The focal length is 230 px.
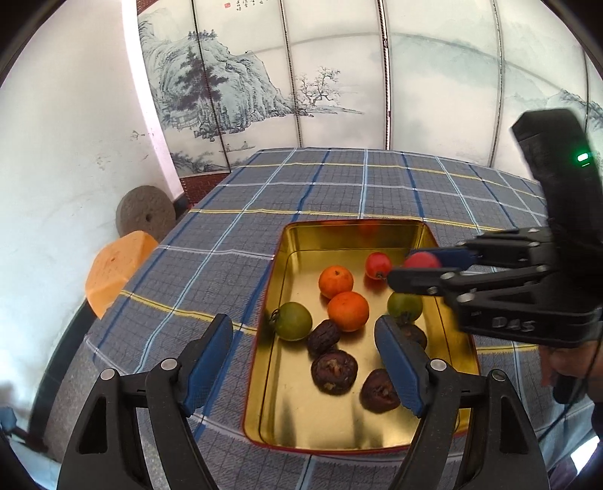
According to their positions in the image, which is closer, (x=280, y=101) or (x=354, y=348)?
(x=354, y=348)

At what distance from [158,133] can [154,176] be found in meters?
0.33

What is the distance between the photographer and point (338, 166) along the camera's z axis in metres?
0.51

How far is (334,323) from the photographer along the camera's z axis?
20.0 cm

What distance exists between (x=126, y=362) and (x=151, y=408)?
9.58 inches

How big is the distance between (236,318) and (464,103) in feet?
3.41

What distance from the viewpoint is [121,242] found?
0.71 metres

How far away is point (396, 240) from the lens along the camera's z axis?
280mm

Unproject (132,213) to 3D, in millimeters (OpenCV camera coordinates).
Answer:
(-1091, -269, 1182)

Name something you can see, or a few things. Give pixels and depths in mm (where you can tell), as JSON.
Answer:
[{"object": "gold tin tray", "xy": [264, 298]}, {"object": "painted screen", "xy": [264, 83], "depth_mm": 941}, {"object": "orange stool", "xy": [117, 271], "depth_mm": 580}, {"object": "red tomato", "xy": [378, 266], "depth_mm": 244}, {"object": "round grey millstone", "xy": [145, 219], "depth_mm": 1279}, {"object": "plaid cloth", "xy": [339, 189], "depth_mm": 429}]

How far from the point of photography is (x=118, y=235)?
46.33 inches

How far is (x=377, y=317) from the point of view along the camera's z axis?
22.6 cm

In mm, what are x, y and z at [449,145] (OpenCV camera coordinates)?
(615, -458, 750)

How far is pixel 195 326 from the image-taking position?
0.24m

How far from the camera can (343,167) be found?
501 millimetres

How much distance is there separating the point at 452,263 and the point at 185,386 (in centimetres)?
17.9

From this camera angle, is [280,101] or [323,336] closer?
[323,336]

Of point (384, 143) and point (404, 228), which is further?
point (384, 143)
